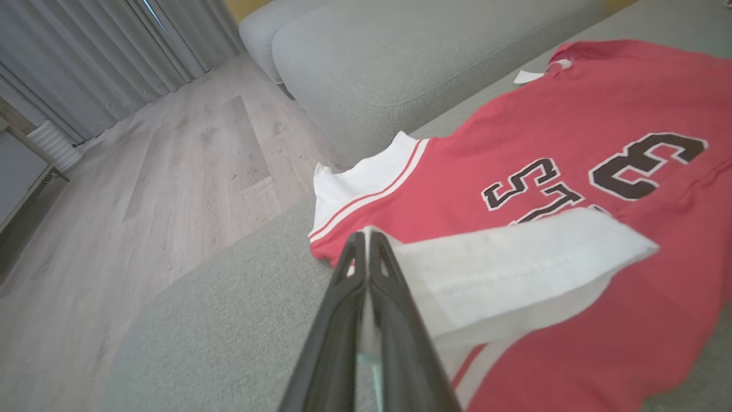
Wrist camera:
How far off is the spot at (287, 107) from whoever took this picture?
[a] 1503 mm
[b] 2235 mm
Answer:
[a] 1503 mm
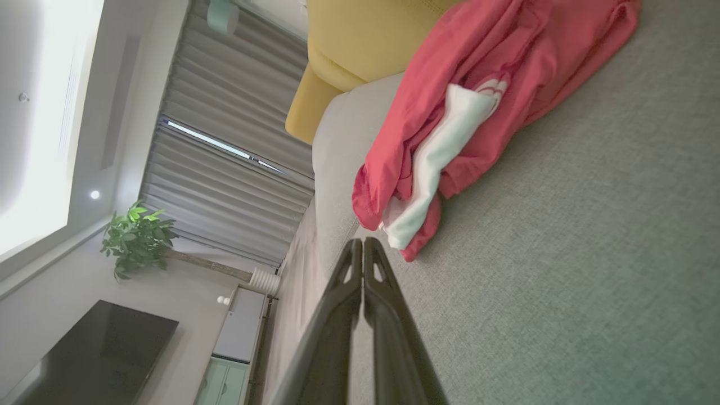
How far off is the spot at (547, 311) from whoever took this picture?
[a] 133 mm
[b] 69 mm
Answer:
[a] 133 mm
